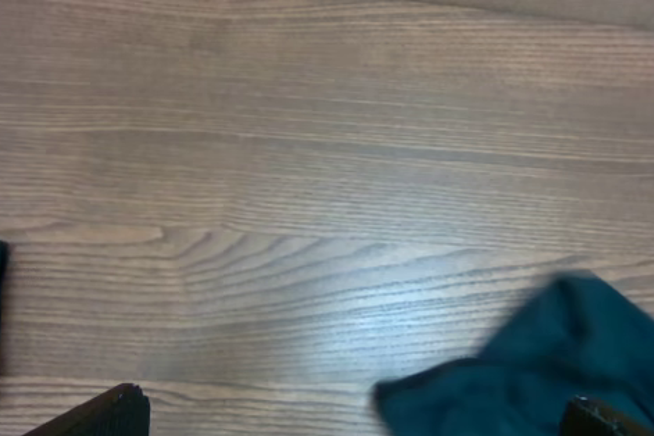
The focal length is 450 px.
How far does the cloth near (472,414) sit to either side of the jaws? Reply in plain English. Roughly 9.1 centimeters to the right for the cloth near (472,414).
how far ahead of the gripper tips is the cloth near (472,414) along its axis
Reply in plain English. 19.3 centimeters along the approach axis.
Up or down relative to the camera picture to get the arm pointing at the cloth near (472,414)? Reply in plain English. The gripper should go down.
